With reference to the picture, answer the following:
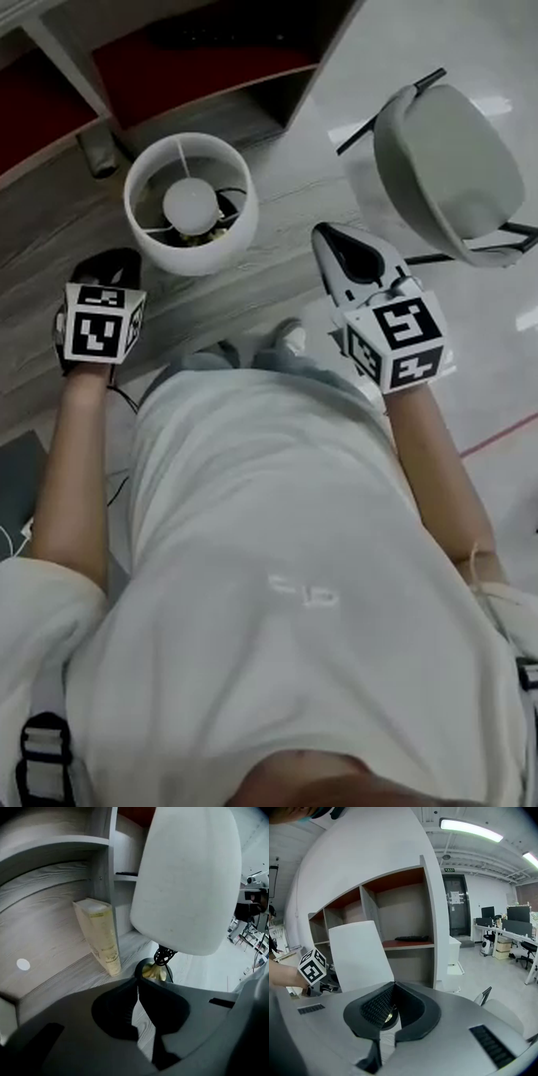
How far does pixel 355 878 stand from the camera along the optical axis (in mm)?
365

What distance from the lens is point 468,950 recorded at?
233.7 centimetres

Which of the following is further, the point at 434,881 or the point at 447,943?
the point at 447,943

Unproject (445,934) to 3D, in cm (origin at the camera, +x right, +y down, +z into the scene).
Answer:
(22.5, -4.0, 39.9)

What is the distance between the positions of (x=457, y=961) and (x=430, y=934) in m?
0.827

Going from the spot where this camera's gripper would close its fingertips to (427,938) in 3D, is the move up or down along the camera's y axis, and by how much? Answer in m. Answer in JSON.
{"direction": "up", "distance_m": 0.065}

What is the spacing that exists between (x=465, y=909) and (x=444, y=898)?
336.5cm

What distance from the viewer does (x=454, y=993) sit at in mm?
855

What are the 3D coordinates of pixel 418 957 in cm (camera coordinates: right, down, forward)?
(8.5, 9.0, 44.1)

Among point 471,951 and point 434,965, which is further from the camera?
point 471,951

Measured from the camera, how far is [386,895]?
0.376 meters

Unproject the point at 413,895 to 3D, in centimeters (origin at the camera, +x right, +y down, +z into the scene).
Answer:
(4.9, -22.6, 35.4)

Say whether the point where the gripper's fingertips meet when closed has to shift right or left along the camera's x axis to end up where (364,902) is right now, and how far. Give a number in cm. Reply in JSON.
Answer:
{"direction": "left", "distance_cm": 14.8}

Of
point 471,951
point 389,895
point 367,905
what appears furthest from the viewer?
point 471,951

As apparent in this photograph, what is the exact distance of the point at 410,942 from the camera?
1.143ft

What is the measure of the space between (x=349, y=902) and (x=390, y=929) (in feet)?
1.023

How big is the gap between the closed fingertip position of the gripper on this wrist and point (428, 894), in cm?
29.7

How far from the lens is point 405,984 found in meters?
0.096

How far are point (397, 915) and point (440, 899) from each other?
23.4 centimetres

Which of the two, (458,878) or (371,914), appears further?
(458,878)

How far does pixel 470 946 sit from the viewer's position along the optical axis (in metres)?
2.542

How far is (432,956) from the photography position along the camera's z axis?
1.156 ft

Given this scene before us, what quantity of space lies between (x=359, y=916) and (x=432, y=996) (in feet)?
1.718

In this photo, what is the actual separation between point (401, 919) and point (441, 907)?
0.694 ft

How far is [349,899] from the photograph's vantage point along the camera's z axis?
0.361 meters

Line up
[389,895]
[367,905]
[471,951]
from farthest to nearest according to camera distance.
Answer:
1. [471,951]
2. [389,895]
3. [367,905]

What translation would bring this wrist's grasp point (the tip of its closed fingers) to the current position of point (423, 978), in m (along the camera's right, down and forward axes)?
(0.141, 0.182, 0.369)
